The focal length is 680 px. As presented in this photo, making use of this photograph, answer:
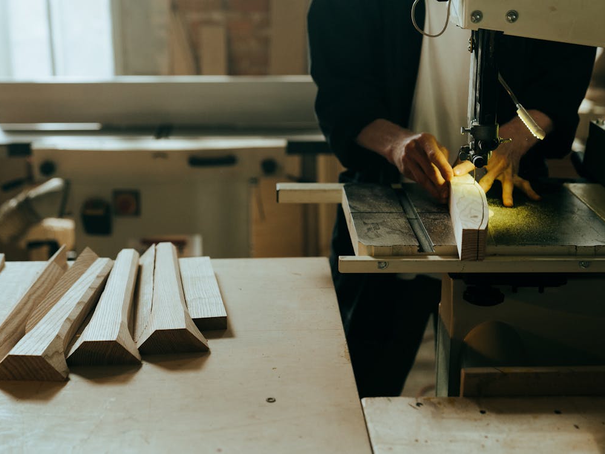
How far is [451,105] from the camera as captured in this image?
1646 millimetres

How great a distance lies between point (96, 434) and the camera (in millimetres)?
826

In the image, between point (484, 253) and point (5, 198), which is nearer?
point (484, 253)

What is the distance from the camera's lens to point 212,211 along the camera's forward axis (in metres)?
2.56

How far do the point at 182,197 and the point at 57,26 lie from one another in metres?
1.72

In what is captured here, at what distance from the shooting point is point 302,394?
919mm

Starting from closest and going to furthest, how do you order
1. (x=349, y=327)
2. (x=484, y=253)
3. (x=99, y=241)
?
1. (x=484, y=253)
2. (x=349, y=327)
3. (x=99, y=241)

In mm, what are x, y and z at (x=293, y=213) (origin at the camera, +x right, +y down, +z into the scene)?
(-41, -64, 3201)

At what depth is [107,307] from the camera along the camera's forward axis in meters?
1.08

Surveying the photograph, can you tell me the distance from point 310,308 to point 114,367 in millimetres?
350

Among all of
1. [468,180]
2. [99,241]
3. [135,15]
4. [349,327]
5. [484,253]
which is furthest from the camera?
[135,15]

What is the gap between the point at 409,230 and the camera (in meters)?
1.12

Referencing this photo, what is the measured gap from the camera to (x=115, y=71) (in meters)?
3.55

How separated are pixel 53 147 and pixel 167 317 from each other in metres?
1.54

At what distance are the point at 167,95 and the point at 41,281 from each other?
5.32ft

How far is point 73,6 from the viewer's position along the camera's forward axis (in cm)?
359

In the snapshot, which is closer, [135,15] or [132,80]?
[132,80]

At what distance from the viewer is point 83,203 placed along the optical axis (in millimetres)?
2462

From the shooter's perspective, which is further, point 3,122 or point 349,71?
point 3,122

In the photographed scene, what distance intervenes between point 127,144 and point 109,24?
1365mm

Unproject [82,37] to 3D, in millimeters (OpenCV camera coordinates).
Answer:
(-1169, -1008, 3633)

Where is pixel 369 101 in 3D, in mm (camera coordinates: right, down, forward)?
(153, -287, 1567)

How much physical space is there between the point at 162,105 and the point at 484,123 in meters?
1.88
